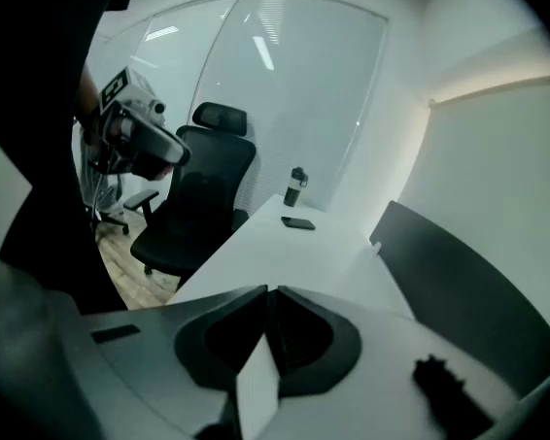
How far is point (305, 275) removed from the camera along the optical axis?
0.367 metres

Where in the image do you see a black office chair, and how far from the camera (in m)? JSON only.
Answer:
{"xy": [196, 197], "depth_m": 0.857}

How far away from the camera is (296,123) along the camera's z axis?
78.6cm

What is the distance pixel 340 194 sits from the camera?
895 mm

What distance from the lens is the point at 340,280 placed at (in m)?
0.389

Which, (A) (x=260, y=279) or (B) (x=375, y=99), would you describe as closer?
(A) (x=260, y=279)

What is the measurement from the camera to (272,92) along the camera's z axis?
2.385 ft

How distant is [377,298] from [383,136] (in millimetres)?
899

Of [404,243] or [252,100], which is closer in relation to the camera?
[404,243]

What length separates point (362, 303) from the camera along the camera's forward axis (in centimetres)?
32.6

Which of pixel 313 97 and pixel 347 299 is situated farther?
pixel 313 97

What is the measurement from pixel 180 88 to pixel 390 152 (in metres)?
1.521

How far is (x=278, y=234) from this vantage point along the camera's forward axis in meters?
0.503

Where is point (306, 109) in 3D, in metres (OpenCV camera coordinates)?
(0.196, -0.667, 0.743)

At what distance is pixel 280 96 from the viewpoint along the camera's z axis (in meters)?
0.732

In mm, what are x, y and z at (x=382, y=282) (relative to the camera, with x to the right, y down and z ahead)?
(371, 220, 429)

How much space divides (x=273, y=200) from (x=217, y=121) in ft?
1.960

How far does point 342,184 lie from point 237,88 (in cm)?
93.5
